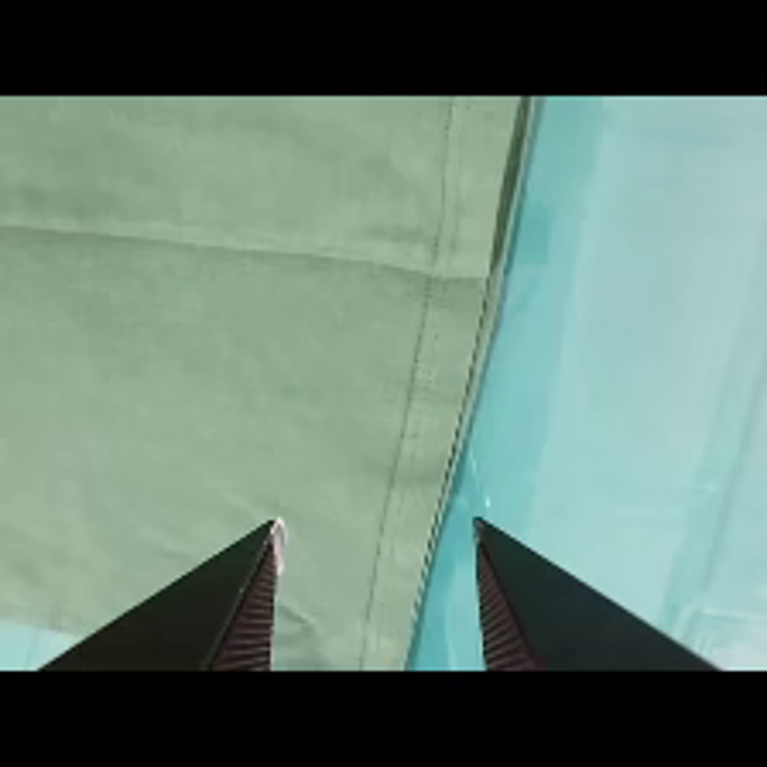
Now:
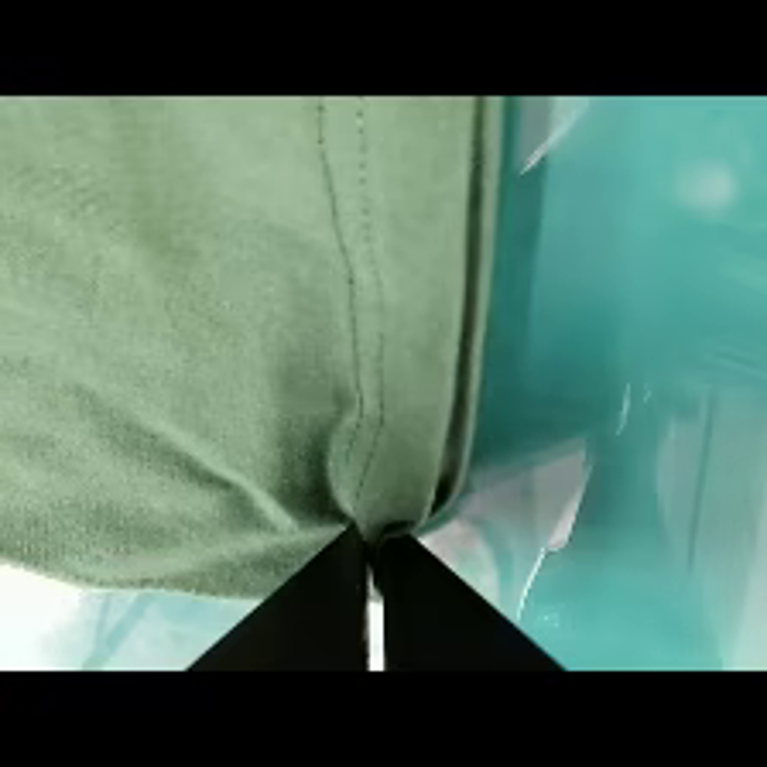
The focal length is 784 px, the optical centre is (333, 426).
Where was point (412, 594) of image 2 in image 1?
on the gripper
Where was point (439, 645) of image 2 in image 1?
on the gripper
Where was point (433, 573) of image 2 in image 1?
on the gripper
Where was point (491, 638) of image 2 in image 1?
on the gripper
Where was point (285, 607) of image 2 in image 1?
on the gripper
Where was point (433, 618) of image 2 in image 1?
on the gripper
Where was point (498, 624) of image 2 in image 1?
on the gripper
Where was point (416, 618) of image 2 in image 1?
on the gripper
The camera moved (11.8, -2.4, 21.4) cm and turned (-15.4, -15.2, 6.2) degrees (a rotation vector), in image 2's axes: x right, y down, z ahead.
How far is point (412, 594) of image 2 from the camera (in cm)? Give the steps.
In image 1: it moves with the camera, so can't triangulate
Depth ≈ 13.2 cm
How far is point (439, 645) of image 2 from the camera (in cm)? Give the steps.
In image 1: it moves with the camera, so can't triangulate
Depth ≈ 11.4 cm
